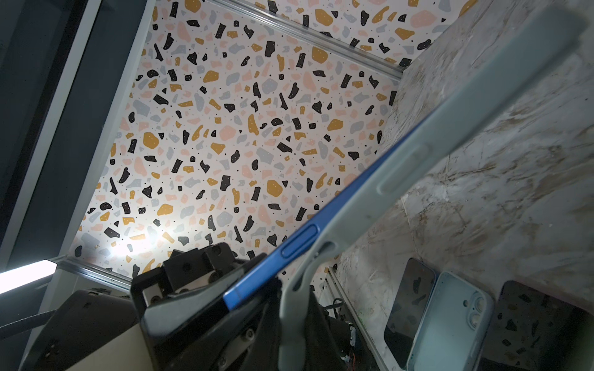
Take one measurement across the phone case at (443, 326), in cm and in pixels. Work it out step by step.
Physical size ≈ 7.5 cm
Edges: (422, 318), (481, 341)
Size in the image = √((481 - 422)² + (341 - 318)²) = 63 px
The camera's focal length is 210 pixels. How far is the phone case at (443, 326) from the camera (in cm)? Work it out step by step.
Depth = focal length × physical size / size in the image = 210 × 7.5 / 63 = 25.0 cm
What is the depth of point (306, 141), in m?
0.80
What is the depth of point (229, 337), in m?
0.10
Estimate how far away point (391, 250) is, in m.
0.44
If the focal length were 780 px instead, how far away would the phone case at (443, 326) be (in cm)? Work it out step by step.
Depth = focal length × physical size / size in the image = 780 × 7.5 / 63 = 92.9 cm
